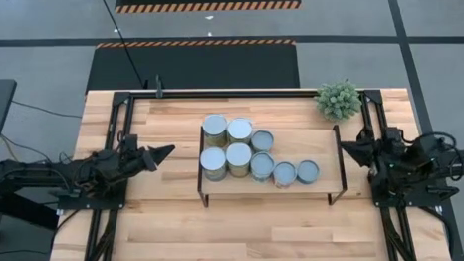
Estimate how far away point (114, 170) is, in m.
0.811
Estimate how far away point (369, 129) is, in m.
0.837
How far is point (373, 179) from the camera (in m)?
0.747
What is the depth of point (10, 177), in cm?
81.5
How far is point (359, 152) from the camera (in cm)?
80.1
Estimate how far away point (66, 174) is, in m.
0.843
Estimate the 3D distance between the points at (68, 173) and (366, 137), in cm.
78.9
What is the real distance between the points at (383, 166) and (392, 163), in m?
0.083
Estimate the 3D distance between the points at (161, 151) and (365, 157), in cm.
55.7
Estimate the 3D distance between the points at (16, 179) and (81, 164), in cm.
16.2
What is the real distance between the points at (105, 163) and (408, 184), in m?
0.826
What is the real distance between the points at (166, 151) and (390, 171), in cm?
65.7
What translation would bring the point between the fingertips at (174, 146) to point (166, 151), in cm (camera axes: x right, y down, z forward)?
-1.9, 1.4, -2.1
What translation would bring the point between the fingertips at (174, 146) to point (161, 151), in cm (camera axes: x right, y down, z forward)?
-3.1, 1.4, -2.9
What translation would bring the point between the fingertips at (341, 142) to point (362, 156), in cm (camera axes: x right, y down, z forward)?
5.5, 3.5, -0.2
